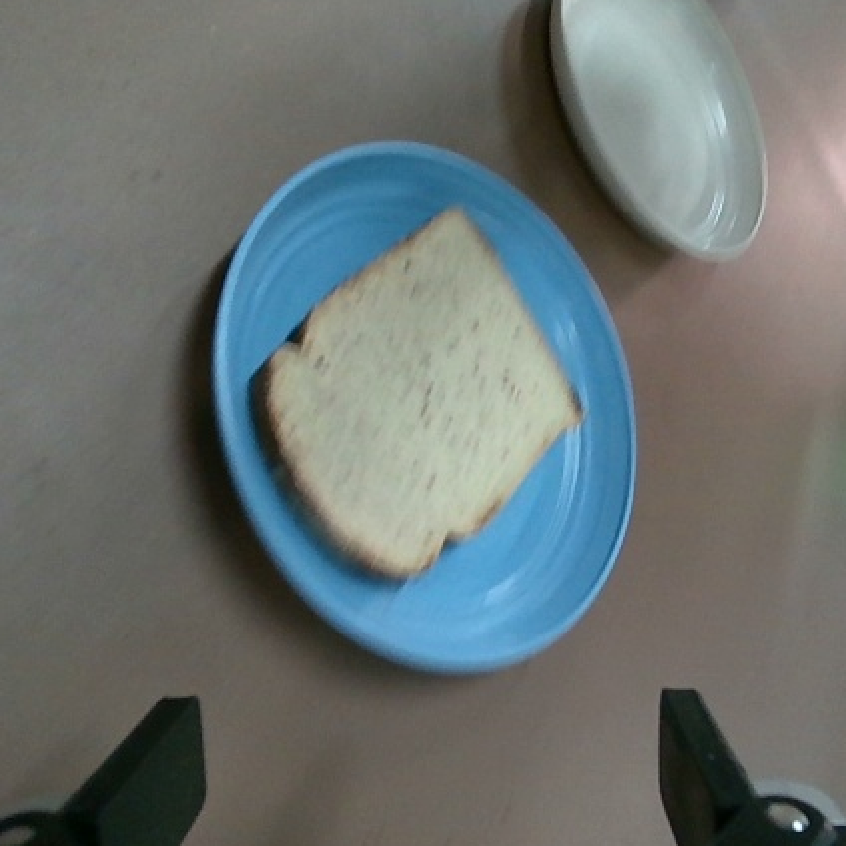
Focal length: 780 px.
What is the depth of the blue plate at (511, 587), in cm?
29.0
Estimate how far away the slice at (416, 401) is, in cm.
29.5
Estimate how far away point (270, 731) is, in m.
0.245
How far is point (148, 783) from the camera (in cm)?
12.5
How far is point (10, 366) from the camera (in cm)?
21.8
